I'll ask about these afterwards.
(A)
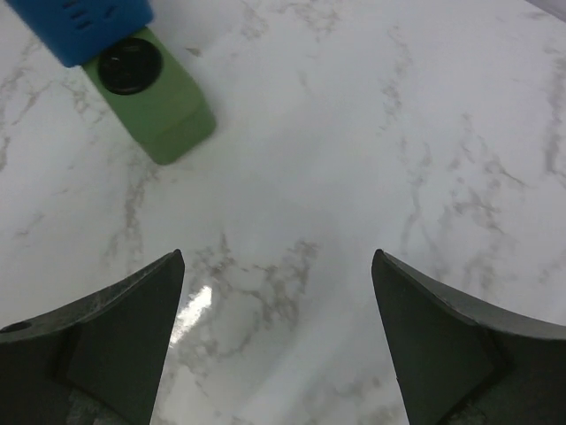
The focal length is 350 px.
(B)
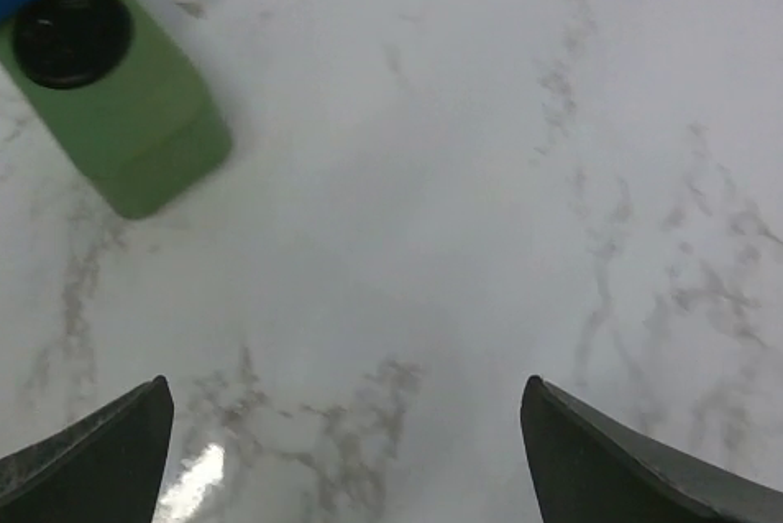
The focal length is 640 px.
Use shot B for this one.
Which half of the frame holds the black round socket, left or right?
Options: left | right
left
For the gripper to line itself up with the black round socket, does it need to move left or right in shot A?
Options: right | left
left
